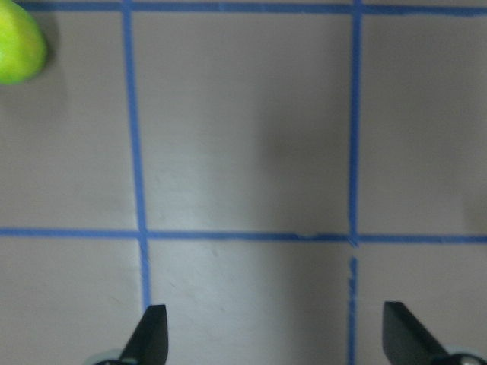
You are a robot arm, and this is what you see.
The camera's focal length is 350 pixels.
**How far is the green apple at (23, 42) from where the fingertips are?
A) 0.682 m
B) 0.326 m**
B

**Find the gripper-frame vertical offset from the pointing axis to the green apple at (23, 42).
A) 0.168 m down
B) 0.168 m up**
B

